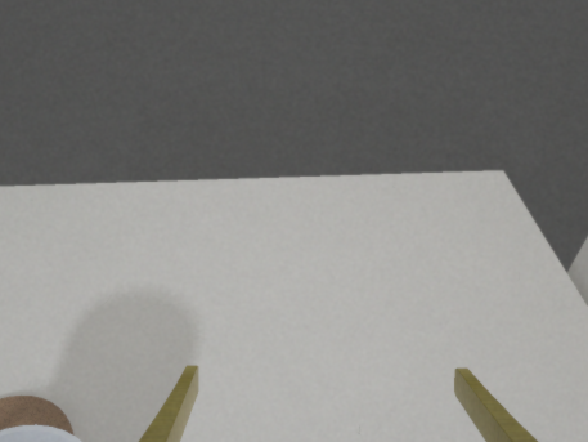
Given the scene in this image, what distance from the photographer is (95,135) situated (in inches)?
70.26

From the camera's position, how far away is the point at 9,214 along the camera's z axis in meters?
0.566

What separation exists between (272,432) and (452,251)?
0.829 ft

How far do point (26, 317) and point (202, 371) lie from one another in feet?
0.510

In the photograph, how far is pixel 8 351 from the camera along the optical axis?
0.459 m

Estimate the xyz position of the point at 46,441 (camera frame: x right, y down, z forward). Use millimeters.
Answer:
(-130, 116, 312)

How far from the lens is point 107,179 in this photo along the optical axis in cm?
164.2

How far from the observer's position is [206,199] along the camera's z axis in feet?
1.971

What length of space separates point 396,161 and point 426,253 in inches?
49.53

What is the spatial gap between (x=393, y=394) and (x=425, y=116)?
1.648 meters

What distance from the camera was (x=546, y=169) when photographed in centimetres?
181.5

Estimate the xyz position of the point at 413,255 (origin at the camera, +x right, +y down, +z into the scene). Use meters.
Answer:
(0.114, 0.033, 0.563)

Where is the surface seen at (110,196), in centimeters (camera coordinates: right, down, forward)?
(-18.7, -2.5, 59.4)

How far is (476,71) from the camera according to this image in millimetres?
2238

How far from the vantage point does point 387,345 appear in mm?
487

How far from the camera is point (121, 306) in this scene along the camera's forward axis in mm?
497
